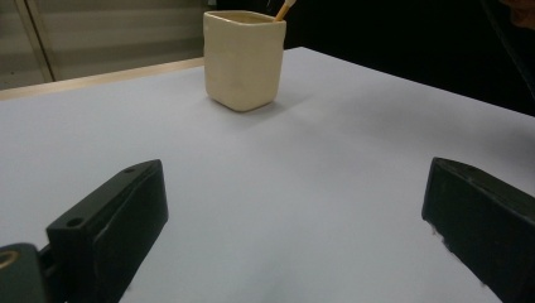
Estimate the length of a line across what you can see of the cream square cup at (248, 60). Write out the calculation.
True size ≈ 9.9 cm
Opposite edges: (205, 60), (282, 60)
Size in pixels = 282 − 205 = 77 px
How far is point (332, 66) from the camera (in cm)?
58.8
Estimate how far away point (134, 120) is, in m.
0.320
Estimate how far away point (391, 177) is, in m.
0.281
